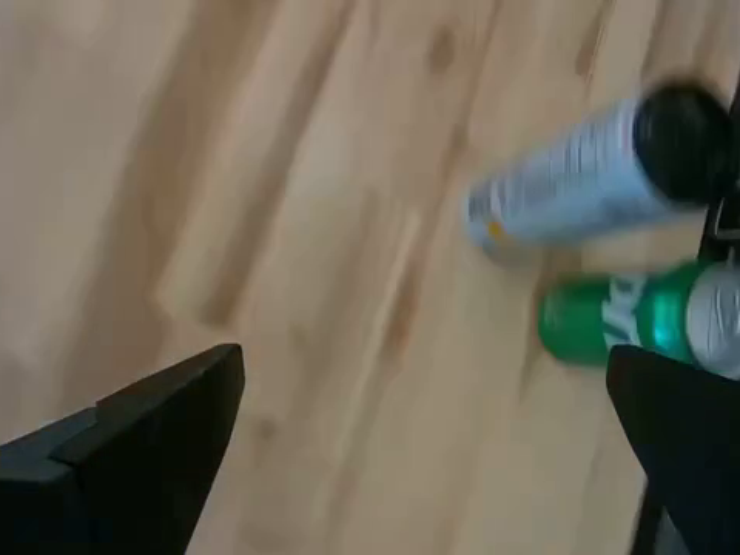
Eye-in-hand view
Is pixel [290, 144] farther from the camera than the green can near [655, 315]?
yep
